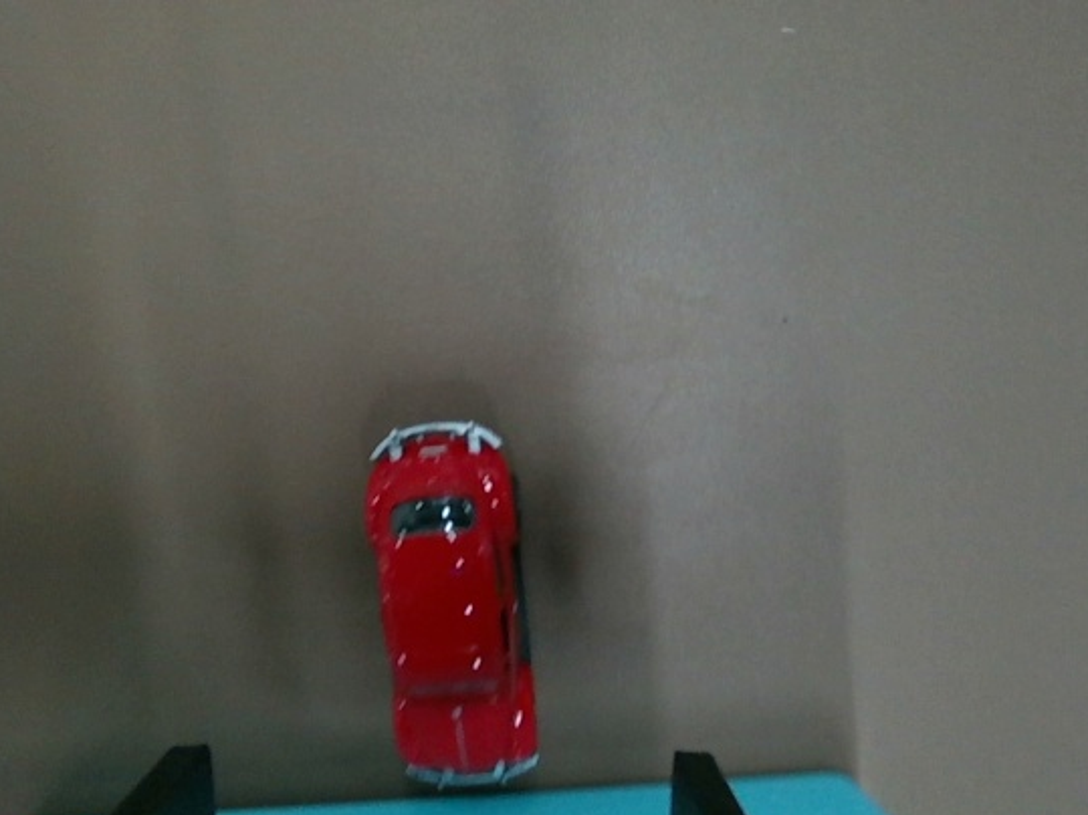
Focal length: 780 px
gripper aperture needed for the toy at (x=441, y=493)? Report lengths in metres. It measures about 0.043 m.
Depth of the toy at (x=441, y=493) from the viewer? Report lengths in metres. It's about 0.226 m away.
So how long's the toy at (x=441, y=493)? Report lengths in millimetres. It measures roughly 115 mm.
